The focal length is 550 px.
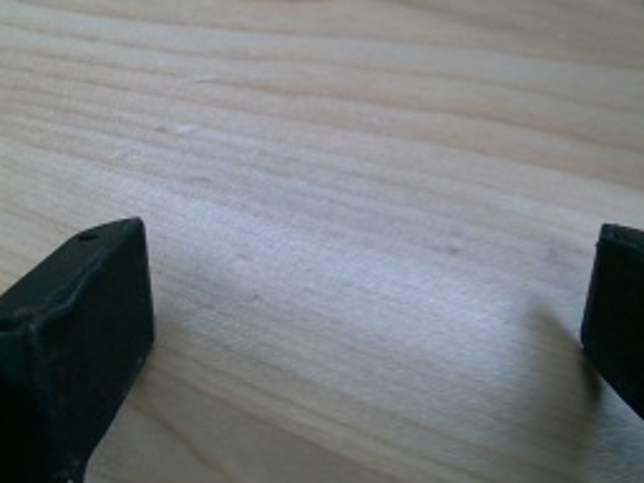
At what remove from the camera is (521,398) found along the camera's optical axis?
3.88 inches

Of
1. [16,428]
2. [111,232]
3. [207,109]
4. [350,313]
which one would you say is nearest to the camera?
[16,428]

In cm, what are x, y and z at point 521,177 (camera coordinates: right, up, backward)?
(4.4, 1.4, -11.9)

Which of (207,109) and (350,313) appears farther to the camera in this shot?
(207,109)

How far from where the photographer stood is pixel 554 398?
0.099 m

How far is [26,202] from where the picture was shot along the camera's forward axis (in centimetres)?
11.4

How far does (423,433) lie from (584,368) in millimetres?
33

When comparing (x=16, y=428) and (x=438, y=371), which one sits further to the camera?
(x=438, y=371)

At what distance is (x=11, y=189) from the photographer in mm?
115

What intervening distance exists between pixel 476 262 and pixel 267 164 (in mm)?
49

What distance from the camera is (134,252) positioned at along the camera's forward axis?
0.083 metres

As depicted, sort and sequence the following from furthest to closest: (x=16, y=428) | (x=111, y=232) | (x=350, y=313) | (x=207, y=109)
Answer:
(x=207, y=109) → (x=350, y=313) → (x=111, y=232) → (x=16, y=428)

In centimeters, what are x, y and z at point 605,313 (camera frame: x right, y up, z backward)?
(4.4, -1.1, -8.5)

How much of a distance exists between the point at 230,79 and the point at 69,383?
3.37 inches

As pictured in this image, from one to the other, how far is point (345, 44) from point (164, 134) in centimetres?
5.0

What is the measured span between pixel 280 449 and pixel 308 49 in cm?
9.3

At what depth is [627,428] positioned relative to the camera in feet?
0.316

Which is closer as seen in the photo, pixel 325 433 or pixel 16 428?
pixel 16 428

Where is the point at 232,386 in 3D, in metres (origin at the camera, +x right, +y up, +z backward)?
(-0.016, -0.026, -0.099)

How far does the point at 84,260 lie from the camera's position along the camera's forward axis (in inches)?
2.89

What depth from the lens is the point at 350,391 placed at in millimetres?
99

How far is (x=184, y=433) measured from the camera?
0.095 metres

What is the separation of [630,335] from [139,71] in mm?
116
